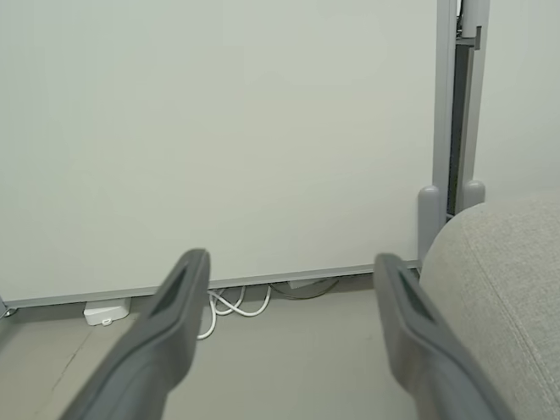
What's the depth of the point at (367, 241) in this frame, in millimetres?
816 millimetres

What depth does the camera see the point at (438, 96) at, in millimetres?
687 millimetres

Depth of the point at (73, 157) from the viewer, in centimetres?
76.1 centimetres

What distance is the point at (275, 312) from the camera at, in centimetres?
86.7 centimetres

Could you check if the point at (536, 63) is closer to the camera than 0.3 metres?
No

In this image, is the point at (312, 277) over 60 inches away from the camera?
No

